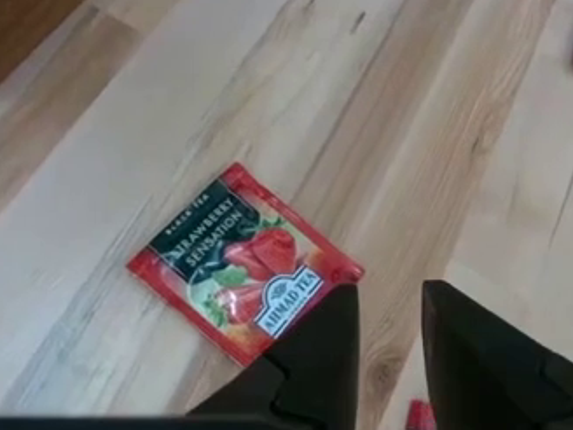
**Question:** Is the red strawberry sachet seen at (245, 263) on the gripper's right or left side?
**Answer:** left

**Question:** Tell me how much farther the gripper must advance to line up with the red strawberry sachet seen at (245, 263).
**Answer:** 4.7 in

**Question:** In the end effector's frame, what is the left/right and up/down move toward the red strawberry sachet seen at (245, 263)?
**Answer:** left 2.0 in / down 1.8 in

